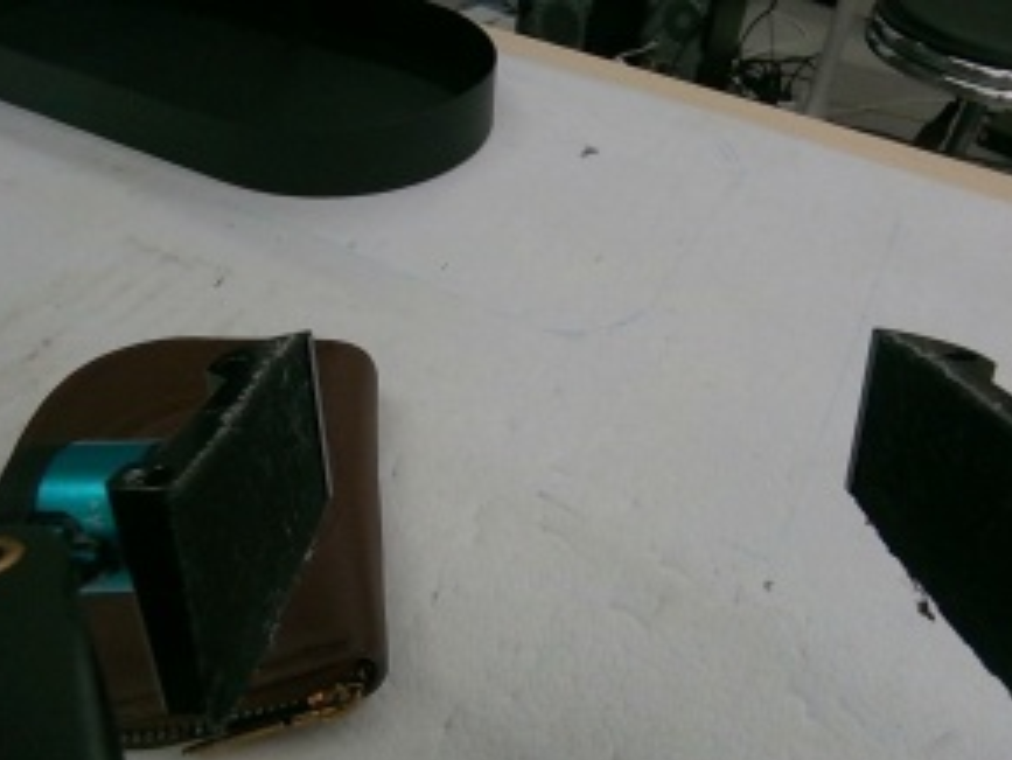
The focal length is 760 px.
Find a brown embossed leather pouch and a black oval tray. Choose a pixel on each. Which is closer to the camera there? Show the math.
Brown embossed leather pouch: at (127, 397), depth ≈ 19.5 cm
Black oval tray: at (313, 96), depth ≈ 38.1 cm
Depths: 19.5 < 38.1
Closer: brown embossed leather pouch
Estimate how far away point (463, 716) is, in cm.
17.2
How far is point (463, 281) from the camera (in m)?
0.283
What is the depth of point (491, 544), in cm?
20.5
